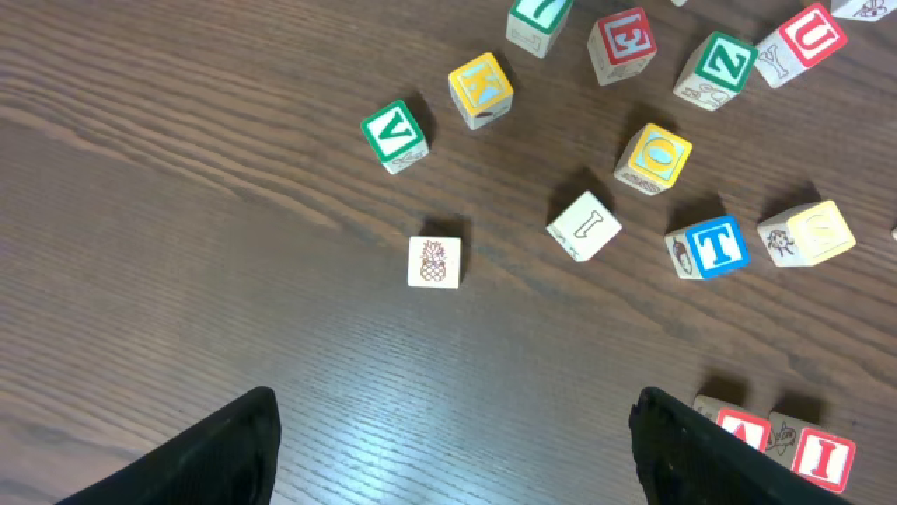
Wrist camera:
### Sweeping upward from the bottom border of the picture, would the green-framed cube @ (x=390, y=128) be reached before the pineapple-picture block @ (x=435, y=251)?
no

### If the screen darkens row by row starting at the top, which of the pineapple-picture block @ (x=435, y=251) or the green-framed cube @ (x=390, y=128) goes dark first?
the green-framed cube

